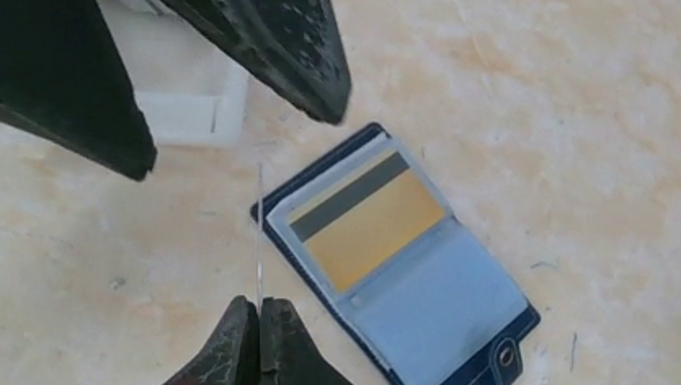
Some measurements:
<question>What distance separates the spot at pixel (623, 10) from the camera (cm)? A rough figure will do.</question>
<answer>The spot at pixel (623, 10) sits about 56 cm away.</answer>
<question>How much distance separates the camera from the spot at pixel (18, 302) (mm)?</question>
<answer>Approximately 352 mm.</answer>
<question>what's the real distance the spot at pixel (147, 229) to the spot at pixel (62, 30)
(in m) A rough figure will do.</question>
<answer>approx 0.21 m</answer>
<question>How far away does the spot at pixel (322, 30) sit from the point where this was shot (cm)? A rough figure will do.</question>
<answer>Estimated at 15 cm.</answer>
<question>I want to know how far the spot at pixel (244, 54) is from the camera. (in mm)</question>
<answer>Maybe 135 mm.</answer>
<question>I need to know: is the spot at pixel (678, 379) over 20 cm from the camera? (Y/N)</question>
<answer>Y</answer>
